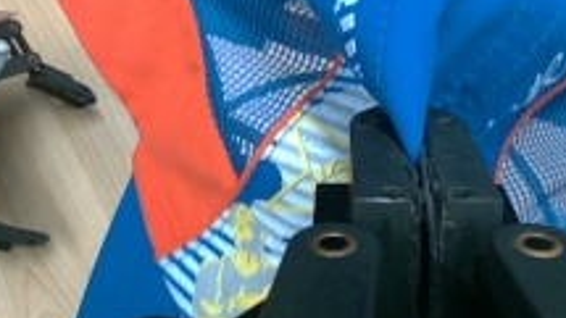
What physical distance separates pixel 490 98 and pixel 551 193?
0.095 feet

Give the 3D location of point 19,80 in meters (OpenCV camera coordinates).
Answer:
(-0.184, -0.057, 0.425)

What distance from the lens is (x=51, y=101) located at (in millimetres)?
419

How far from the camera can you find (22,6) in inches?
17.50

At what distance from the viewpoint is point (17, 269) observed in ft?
1.254

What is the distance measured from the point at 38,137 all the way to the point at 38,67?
52 millimetres

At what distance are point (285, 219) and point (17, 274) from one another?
0.304m

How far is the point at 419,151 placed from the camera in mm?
92

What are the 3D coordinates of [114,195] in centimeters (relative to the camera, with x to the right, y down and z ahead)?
(-10.9, 2.3, 39.7)

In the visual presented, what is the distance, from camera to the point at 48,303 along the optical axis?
1.229 feet

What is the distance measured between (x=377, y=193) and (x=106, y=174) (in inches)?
13.63

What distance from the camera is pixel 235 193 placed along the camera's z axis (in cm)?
13.9

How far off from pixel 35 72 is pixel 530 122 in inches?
13.14

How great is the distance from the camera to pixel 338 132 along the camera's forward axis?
132 millimetres

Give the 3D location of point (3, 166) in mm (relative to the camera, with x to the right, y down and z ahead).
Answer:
(-182, 4, 404)

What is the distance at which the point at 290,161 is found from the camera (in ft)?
0.441

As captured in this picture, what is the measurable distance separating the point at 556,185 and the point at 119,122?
0.332 m

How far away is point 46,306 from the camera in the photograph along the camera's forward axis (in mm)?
374
